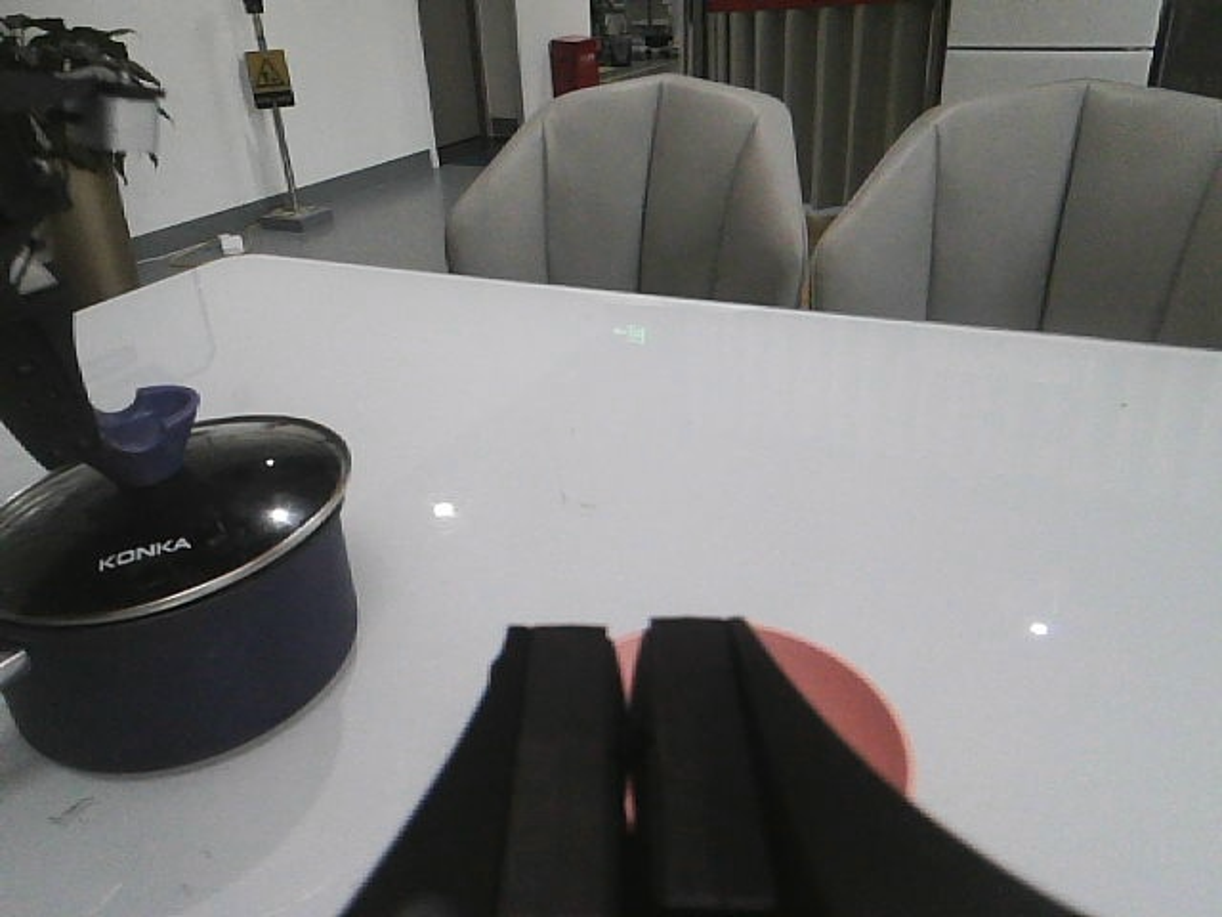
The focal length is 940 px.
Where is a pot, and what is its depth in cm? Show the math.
Location: (180, 610)
Edges: (170, 478), (183, 762)
Size in the image = sqrt((183 - 170)^2 + (762 - 478)^2) = 284 px
Real size ≈ 12.6 cm
Distance from the camera = focal length * real size / size in the image = 940 * 12.6 / 284 = 41.7 cm
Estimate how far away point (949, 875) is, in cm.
7.0
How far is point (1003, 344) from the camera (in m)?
0.81
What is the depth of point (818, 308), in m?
1.09
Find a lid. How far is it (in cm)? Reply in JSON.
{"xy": [96, 553], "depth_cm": 40.8}
